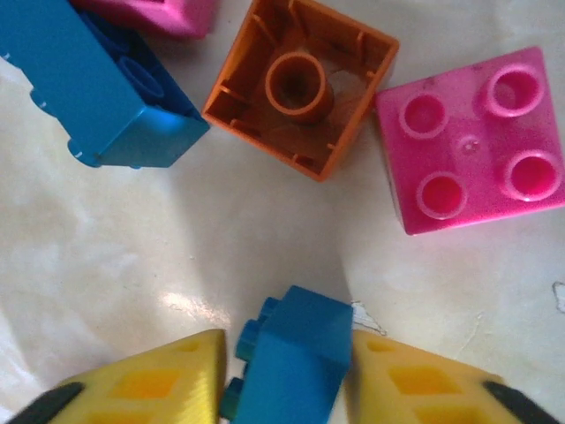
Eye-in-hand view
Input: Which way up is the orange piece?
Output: It is upside down, with its hollow underside facing the camera.
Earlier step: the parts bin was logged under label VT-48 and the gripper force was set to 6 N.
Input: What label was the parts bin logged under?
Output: VT-48
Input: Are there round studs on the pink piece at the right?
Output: Yes, there are.
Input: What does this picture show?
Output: A yellow gripper holds a blue toy brick above a pale surface with pink, orange and blue toy bricks on it.
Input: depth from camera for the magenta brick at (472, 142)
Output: 67 mm
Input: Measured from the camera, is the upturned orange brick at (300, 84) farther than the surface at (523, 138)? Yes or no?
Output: yes
